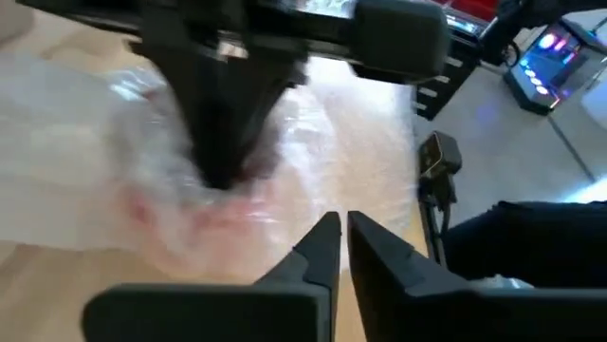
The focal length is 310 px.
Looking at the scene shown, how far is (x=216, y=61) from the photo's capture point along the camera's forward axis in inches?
5.50

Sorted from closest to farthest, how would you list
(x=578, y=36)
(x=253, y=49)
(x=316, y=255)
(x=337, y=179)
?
(x=316, y=255) < (x=253, y=49) < (x=337, y=179) < (x=578, y=36)

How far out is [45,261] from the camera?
0.20 m

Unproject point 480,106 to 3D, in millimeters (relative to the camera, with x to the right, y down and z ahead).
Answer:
(1382, -531, 2419)

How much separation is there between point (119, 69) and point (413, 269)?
1.222ft

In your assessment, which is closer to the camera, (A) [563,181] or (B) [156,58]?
(B) [156,58]

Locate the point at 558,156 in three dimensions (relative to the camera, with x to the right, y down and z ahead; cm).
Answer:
(190.4, -13.3, 229.5)

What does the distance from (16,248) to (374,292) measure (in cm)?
24.3

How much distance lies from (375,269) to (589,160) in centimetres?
323.1

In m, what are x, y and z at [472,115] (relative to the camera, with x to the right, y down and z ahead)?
(1.247, -0.437, 2.284)

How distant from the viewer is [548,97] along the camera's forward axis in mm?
2655

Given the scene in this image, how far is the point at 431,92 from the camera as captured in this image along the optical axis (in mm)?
754

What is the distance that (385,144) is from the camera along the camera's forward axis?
1.250 feet

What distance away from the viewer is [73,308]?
18.8cm

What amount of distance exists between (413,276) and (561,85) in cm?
353.1

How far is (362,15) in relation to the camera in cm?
11.7

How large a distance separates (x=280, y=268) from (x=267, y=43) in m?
0.10

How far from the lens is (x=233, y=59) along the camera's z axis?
0.13 meters

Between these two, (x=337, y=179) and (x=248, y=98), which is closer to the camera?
(x=248, y=98)

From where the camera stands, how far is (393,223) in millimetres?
308

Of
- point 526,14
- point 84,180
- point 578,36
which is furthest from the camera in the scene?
point 578,36

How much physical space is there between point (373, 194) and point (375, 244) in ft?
0.83

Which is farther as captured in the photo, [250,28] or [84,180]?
[84,180]
